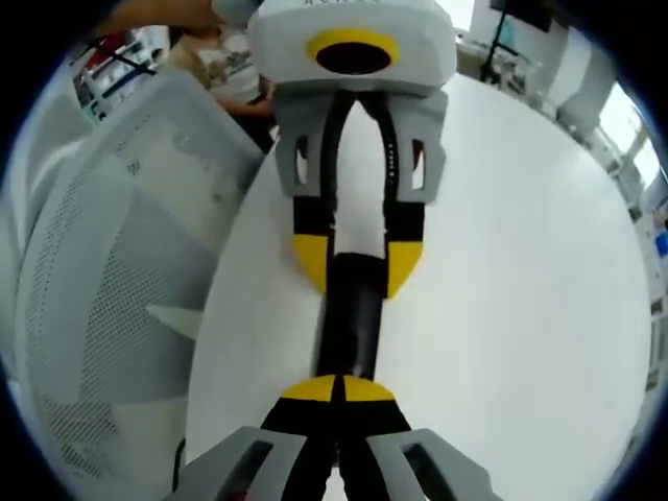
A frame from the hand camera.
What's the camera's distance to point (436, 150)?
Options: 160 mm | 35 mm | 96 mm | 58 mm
96 mm
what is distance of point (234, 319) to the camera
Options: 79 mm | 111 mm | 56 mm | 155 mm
155 mm
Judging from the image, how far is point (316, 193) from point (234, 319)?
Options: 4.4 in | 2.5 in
4.4 in
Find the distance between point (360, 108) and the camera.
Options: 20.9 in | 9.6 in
9.6 in
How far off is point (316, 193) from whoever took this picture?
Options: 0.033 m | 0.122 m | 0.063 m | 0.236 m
0.122 m
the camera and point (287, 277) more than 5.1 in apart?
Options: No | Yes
Yes
